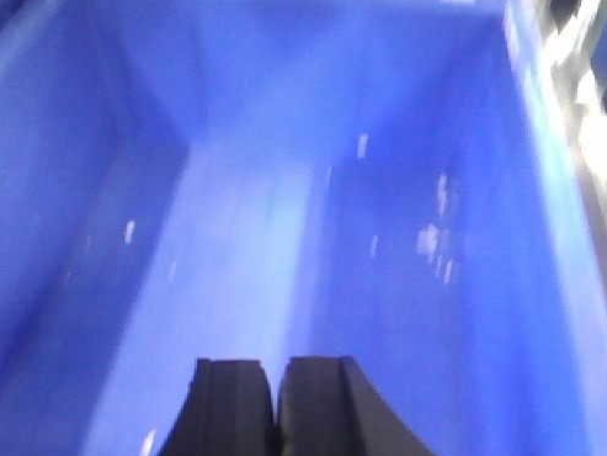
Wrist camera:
Which of the spot at (379,35) and the spot at (202,390) is the camera farther from? Return JSON.
Answer: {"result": "spot at (379,35)"}
Using depth, how far is the spot at (390,206) from the spot at (379,35)? In mm, please. Return JSON.
Answer: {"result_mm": 141}
How much is the distance from the spot at (307,343) to the spot at (182,81)? In mm, please. Return JSON.
Answer: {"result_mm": 251}
How much distance separates the camera from the spot at (182,81)? In mm, please. Return JSON.
Answer: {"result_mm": 531}
